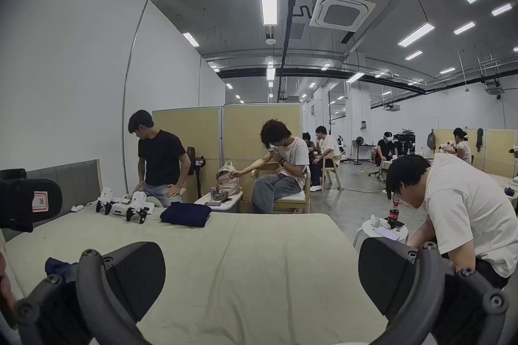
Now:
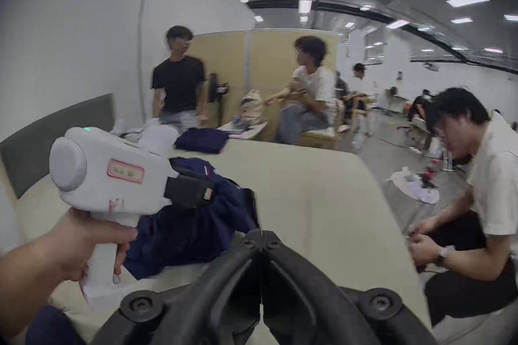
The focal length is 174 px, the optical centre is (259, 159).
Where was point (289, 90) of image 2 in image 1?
[263, 161]
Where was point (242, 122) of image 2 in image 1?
[220, 194]
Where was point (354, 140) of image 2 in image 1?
[328, 197]
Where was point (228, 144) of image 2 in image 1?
[210, 218]
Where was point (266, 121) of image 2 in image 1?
[242, 191]
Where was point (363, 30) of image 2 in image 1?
[325, 88]
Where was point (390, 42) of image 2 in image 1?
[351, 96]
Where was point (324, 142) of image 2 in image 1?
[297, 205]
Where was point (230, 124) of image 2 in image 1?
[209, 196]
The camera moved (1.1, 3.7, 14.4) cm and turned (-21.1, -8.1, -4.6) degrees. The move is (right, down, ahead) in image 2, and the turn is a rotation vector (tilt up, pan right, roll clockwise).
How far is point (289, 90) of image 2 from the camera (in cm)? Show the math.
Match in image 1: (263, 161)
Lens distortion: small
Without the rotation = (263, 161) rotated by (21.1, 8.1, 4.6) degrees = (292, 95)
Disparity in y = 95 - 90 = 5 px, too small to triangulate
Estimated depth ~ 143.8 cm
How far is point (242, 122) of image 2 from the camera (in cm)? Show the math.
Match in image 1: (220, 194)
Lens distortion: small
Without the rotation = (220, 194) rotated by (21.1, 8.1, 4.6) degrees = (245, 127)
Disparity in y = 127 - 122 = 5 px, too small to triangulate
Estimated depth ~ 177.5 cm
